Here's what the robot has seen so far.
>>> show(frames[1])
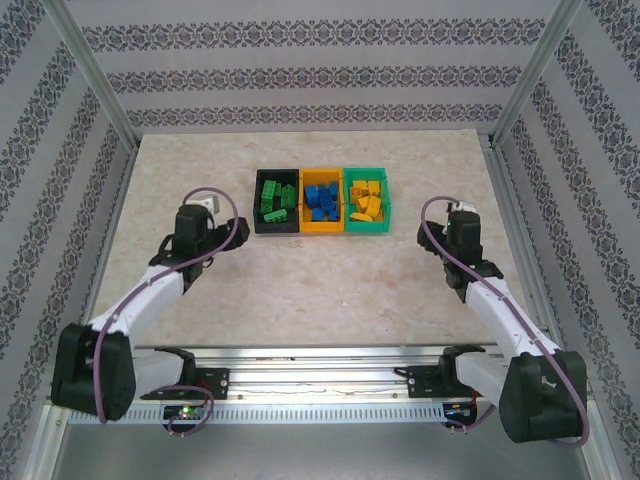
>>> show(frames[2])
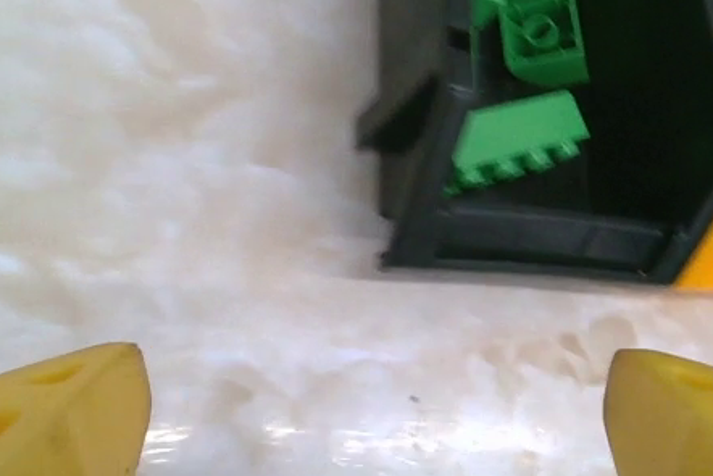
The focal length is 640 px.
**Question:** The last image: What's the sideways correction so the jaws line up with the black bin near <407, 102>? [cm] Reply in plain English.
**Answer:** The lateral shift required before the jaws line up with the black bin near <407, 102> is 1.0cm to the right.

